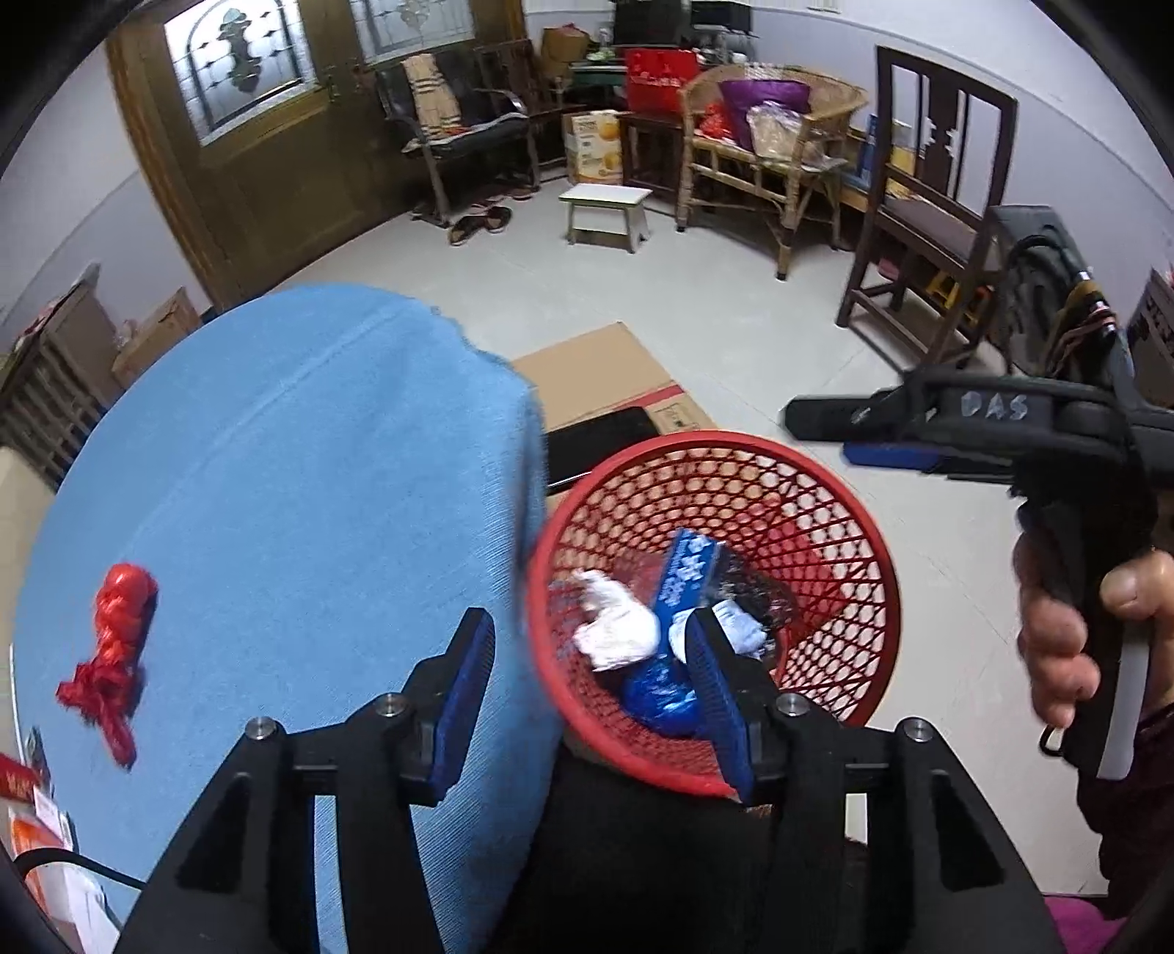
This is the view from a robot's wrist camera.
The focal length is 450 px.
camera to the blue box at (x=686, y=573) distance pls approx. 31.2 centimetres
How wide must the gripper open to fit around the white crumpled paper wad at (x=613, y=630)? approx. 4.8 centimetres
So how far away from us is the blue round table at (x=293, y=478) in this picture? approx. 27.1 centimetres
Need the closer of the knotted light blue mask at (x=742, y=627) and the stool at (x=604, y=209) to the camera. the knotted light blue mask
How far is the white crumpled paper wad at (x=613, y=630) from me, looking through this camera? approx. 29.4 centimetres
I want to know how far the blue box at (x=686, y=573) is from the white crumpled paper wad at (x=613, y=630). approx. 6.6 centimetres
